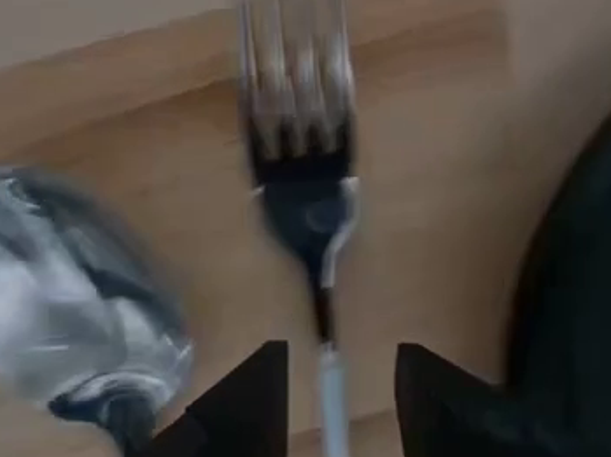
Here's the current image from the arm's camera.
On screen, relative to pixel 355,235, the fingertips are lower.
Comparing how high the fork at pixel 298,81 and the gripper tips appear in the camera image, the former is higher.
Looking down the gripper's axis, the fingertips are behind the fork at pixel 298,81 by 0.8 in.
